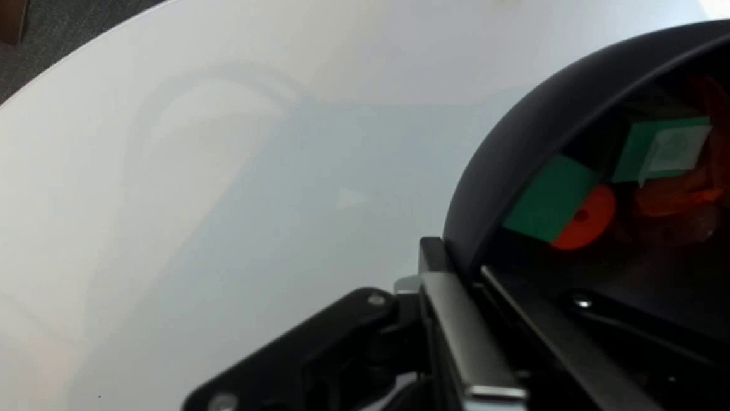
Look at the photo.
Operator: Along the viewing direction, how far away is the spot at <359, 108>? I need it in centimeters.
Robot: 31 centimeters.
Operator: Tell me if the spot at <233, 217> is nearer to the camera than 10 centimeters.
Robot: Nope.
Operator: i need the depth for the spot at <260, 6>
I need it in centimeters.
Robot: 26 centimeters.
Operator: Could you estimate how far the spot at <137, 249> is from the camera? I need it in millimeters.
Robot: 336 millimeters.
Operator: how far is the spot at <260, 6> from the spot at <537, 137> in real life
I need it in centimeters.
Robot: 20 centimeters.
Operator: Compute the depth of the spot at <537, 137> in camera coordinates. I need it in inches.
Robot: 5 inches.
